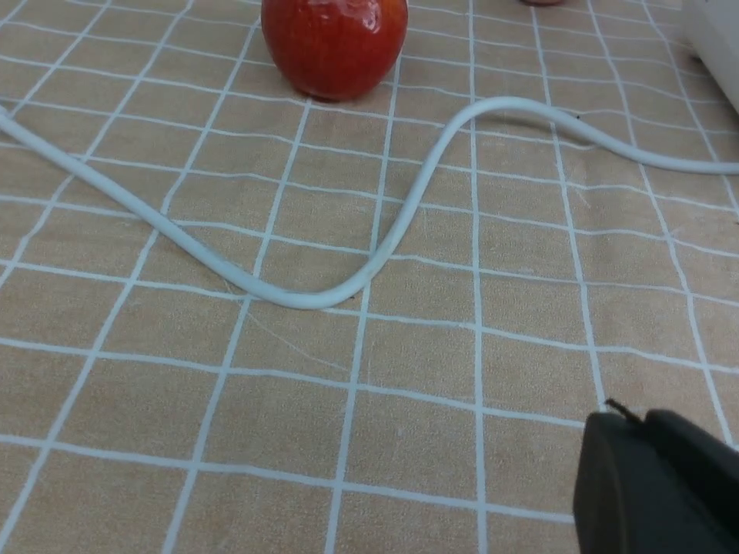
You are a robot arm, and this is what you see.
How far away does pixel [319, 430] sit from the point where this was shot? Roughly is fine. Answer in a sentence.
The depth of pixel [319, 430] is 23 cm.
How far away does pixel [525, 406] sit from the point where this was shot? Roughly is fine. Answer in a sentence.
The depth of pixel [525, 406] is 25 cm.
How far away does pixel [533, 501] sit from the point where this was shot? Roughly is fine. Answer in a sentence.
The depth of pixel [533, 501] is 22 cm.
How far away does pixel [678, 271] sit from the point where this was shot? Roughly is fine. Answer in a sentence.
The depth of pixel [678, 271] is 33 cm.
How far away does pixel [218, 81] sit from the point where this was shot? Roughly is fine. Answer in a sentence.
The depth of pixel [218, 81] is 38 cm.
